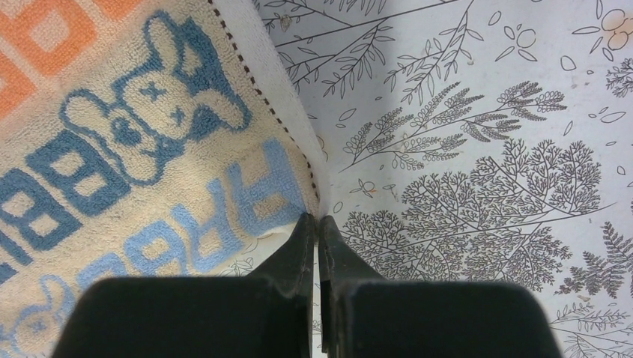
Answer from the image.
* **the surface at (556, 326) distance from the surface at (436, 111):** 6.9 in
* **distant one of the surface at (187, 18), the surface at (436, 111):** the surface at (436, 111)
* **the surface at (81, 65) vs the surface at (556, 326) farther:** the surface at (556, 326)
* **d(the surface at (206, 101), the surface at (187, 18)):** 1.3 in
